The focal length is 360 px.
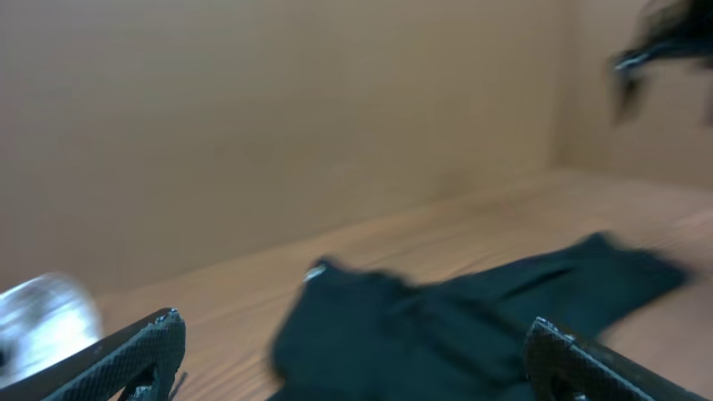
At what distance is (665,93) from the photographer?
0.801m

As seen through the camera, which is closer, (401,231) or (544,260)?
(544,260)

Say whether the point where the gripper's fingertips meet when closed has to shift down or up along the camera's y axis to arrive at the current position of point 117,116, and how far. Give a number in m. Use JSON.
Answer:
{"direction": "up", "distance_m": 0.149}

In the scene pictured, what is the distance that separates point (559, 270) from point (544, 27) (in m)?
0.637

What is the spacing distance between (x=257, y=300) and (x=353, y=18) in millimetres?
480

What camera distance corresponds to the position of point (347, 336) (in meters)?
0.409

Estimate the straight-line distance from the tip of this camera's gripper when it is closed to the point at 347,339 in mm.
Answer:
332

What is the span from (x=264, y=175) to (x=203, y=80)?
17.2 cm

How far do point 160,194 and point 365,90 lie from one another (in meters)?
0.385

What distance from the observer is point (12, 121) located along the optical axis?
43.5 centimetres

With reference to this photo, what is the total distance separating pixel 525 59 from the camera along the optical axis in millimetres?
848

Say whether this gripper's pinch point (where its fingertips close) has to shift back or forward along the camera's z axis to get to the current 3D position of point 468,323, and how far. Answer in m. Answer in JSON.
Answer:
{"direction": "forward", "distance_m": 0.323}

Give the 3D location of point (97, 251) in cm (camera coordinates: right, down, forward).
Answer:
(-37.9, 7.2, 52.0)

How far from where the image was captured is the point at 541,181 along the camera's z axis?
88.9 cm

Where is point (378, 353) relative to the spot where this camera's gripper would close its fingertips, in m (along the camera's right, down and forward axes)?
(0.022, 0.127, 0.287)

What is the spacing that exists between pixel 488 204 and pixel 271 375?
0.565 metres

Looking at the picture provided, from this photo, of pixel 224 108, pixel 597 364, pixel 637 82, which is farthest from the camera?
pixel 224 108

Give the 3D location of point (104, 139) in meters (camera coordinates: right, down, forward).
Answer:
(-0.345, -0.084, 0.486)

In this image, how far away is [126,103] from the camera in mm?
486

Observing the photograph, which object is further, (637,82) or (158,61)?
(158,61)

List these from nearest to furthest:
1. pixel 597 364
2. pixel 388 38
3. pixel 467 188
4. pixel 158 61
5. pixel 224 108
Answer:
pixel 597 364 → pixel 158 61 → pixel 224 108 → pixel 388 38 → pixel 467 188

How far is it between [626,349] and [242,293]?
0.463 m

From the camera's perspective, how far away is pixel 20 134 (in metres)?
0.442

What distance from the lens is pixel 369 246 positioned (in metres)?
0.625

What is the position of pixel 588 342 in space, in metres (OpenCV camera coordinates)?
(0.048, 0.030, 0.075)

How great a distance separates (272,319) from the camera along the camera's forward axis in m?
0.453

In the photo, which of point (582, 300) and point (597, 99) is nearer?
point (582, 300)
